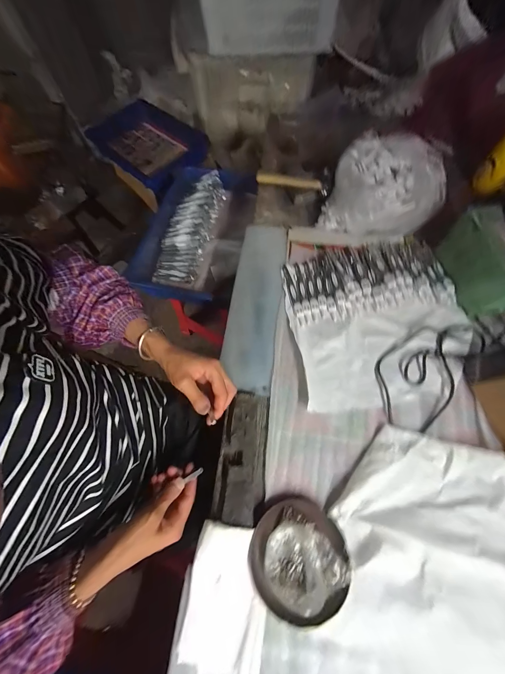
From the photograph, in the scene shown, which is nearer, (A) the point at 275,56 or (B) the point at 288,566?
(B) the point at 288,566

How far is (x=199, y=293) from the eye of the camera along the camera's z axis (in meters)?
0.58

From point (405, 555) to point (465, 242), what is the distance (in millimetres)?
473

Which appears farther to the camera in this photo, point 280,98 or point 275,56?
point 280,98

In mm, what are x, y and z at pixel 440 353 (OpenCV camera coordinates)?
(304, 27, 390)

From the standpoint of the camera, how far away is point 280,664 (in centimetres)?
27.4

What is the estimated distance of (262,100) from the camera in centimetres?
95.0

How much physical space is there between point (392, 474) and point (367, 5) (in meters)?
1.29

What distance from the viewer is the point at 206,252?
26.42 inches

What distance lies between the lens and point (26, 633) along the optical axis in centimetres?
24.4

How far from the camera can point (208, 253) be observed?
67.1 cm

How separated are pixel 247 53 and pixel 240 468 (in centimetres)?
121.3

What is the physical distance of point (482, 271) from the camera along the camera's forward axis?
0.39 metres

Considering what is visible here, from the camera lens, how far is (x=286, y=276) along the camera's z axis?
45.8 centimetres

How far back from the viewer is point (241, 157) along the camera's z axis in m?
0.91

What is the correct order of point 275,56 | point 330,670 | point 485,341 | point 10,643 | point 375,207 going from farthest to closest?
point 275,56
point 375,207
point 485,341
point 330,670
point 10,643

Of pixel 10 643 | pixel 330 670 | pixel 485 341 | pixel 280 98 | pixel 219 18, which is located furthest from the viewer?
pixel 280 98

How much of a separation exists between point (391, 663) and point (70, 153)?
2.10 m

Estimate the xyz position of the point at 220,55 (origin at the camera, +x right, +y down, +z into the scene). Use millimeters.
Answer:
(-107, -938, 806)

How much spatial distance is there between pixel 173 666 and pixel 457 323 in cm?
58.8

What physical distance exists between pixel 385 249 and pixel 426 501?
417 mm

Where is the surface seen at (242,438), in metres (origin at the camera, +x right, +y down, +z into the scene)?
(-0.014, 0.144, 0.344)

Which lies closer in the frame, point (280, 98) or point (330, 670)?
point (330, 670)
